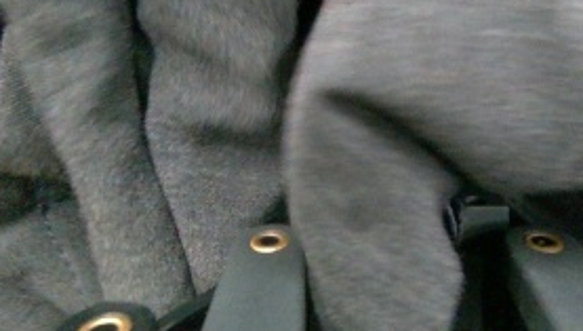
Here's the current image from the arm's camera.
pixel of the grey cloth: (523,47)
pixel (97,218) observed depth: 10.1 cm
lens-to-pixel (184,256) distance: 10.3 cm
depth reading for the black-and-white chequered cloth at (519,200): black-and-white chequered cloth not visible
